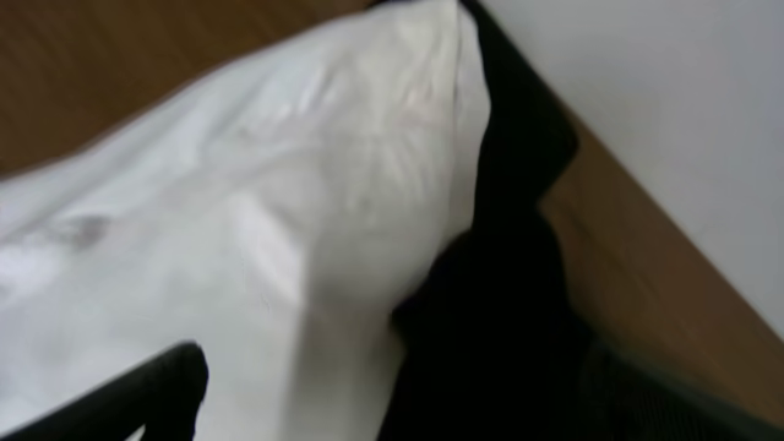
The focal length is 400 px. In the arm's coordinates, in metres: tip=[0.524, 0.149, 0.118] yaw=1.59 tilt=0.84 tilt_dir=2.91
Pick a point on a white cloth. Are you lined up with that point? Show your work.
White cloth: pixel (238, 232)
Where the gripper would land, going straight down: (337, 362)
Error right in the picture: about -0.050 m
Error up in the picture: about 0.057 m
Picture right, in the arm's axes = (cos(yaw), sin(yaw)) = (cos(1.59), sin(1.59)) = (-0.019, 1.000)
Picture up, in the arm's axes = (-sin(yaw), cos(yaw)) = (-1.000, -0.019)
Move = error right * picture right + error up * picture up = -0.050 * (-0.019, 1.000) + 0.057 * (-1.000, -0.019) = (-0.056, -0.051) m
New position = tip + move = (0.524, 0.149) + (-0.056, -0.051) = (0.468, 0.098) m
Distance to move = sqrt((-0.056)^2 + (-0.051)^2) = 0.076 m
Lined up (within 0.02 m)? 0.076 >= 0.02, so no
